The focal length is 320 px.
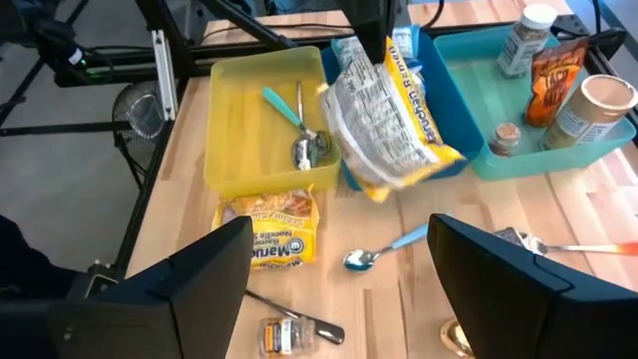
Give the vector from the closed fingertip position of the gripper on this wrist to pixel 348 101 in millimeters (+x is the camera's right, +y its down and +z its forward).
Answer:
(17, -89, 191)

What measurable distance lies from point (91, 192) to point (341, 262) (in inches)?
63.31

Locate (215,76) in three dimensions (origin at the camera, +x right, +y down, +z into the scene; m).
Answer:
(-0.177, -0.174, 0.560)

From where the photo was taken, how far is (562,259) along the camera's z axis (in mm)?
391

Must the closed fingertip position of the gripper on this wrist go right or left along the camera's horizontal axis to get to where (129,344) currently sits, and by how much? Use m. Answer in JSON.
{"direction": "left", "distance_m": 0.039}

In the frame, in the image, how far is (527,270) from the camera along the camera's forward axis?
69mm

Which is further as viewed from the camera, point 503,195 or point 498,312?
point 503,195

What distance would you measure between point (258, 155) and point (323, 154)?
0.104 m

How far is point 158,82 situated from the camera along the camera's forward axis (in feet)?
2.057

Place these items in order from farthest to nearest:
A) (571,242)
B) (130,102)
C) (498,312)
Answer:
(130,102) → (571,242) → (498,312)

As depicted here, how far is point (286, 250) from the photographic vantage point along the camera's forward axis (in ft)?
1.261

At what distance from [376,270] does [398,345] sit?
3.39 inches

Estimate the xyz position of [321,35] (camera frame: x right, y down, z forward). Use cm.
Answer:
(0.7, -28.5, 65.2)

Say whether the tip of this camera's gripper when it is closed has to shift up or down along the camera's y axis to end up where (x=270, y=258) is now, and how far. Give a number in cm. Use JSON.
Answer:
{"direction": "down", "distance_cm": 7.7}

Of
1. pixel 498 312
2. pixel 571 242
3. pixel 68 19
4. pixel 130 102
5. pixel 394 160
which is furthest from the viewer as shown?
pixel 68 19

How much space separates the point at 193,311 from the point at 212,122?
487 mm

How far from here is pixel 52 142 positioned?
1780mm

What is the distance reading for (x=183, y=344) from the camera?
63 mm

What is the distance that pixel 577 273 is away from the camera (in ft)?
0.225

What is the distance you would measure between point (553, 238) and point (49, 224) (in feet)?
6.197

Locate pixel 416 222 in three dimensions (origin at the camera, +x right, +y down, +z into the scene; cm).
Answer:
(13.2, 6.2, 43.6)

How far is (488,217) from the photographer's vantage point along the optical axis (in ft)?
1.406

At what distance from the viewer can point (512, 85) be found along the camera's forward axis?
1.800 feet

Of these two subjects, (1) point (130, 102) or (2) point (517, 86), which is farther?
(1) point (130, 102)

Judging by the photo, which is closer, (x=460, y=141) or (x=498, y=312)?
(x=498, y=312)

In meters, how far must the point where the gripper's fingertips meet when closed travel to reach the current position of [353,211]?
0.347

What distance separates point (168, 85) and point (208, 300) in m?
0.593
